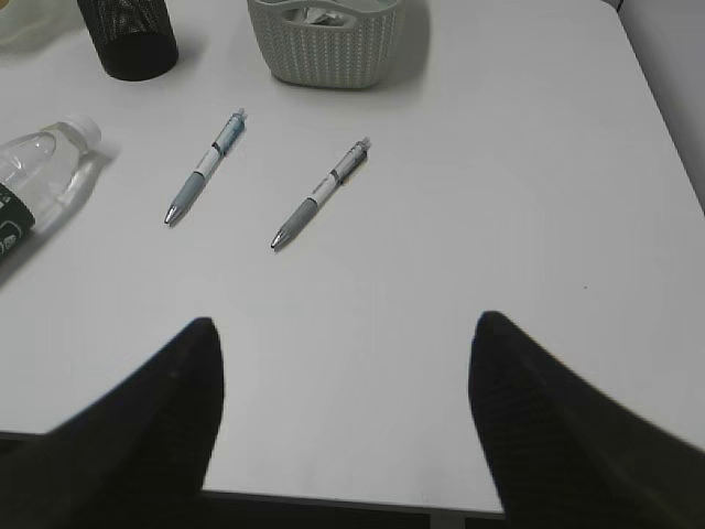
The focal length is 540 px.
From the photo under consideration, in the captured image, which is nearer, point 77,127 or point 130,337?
point 130,337

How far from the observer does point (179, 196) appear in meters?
0.44

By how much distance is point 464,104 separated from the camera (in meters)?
0.54

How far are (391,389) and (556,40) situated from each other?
0.46 meters

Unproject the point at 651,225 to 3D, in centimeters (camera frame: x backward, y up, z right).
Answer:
(-44.5, 1.6, 24.2)

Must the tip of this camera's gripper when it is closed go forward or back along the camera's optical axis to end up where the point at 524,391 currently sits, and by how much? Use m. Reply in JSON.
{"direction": "back", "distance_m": 0.030}

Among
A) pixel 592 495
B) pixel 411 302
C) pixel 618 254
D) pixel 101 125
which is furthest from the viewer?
pixel 101 125

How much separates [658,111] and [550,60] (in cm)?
12.1

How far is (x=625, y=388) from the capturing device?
0.36 m

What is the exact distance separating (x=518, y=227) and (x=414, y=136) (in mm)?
135

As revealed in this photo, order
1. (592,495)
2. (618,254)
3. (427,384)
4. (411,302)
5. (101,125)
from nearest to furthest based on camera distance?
(592,495) → (427,384) → (411,302) → (618,254) → (101,125)

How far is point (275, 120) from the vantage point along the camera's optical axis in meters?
0.52

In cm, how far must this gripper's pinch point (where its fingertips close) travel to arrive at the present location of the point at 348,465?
23.2

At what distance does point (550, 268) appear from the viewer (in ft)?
1.37

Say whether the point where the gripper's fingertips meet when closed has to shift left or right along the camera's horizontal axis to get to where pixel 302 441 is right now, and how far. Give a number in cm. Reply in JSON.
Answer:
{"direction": "left", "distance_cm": 3.1}

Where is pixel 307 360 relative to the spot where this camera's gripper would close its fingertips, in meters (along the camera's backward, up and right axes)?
(-0.246, -0.054, -0.031)

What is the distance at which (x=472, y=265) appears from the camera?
1.370 feet

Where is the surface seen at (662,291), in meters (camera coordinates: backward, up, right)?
(-0.406, -0.035, 0.229)

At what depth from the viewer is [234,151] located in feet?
1.61

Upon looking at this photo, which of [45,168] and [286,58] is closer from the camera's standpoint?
[45,168]

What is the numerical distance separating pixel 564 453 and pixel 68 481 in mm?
64

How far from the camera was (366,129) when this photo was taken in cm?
51.3

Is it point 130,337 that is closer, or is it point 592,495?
point 592,495

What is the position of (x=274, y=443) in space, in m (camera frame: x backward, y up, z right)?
(-0.334, -0.123, -0.049)

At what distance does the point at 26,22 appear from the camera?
601mm

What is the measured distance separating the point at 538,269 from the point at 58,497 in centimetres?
39.6

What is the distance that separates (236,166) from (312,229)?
10.0 cm
